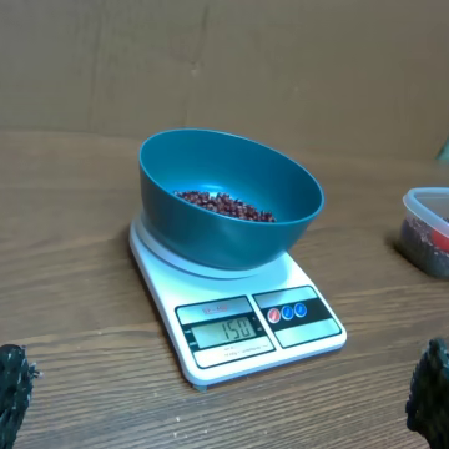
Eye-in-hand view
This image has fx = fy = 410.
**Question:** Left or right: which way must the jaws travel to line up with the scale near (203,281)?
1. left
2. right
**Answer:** 1

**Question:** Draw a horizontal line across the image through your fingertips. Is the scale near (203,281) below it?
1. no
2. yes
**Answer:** 1

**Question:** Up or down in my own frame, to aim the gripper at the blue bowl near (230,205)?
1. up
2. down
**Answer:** 2

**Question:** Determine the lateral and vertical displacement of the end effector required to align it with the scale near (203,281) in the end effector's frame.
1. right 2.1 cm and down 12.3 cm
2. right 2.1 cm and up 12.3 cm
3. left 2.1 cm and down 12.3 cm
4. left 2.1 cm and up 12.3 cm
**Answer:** 3

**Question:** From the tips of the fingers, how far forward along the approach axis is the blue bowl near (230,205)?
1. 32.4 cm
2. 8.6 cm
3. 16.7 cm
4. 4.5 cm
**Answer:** 1

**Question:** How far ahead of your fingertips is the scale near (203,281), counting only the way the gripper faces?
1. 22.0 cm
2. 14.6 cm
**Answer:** 1

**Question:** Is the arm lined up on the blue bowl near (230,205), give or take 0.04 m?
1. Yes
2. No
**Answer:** 2

